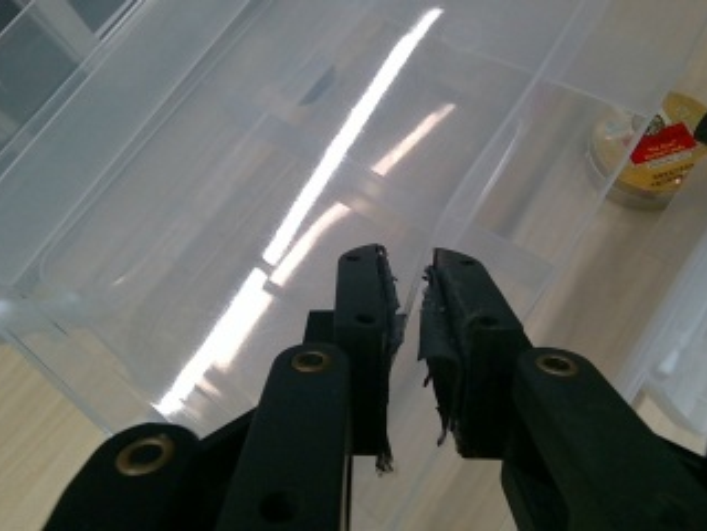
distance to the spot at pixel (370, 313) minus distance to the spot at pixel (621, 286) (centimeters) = -18.8
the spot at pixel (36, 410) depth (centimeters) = 33.1
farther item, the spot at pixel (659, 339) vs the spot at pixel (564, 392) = spot at pixel (659, 339)
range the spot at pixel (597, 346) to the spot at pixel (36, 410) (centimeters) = 36.3
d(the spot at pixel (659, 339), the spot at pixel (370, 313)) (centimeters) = 13.6
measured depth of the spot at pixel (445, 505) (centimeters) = 25.2
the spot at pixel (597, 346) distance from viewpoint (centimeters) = 26.5
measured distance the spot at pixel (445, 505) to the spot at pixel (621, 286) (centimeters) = 15.9
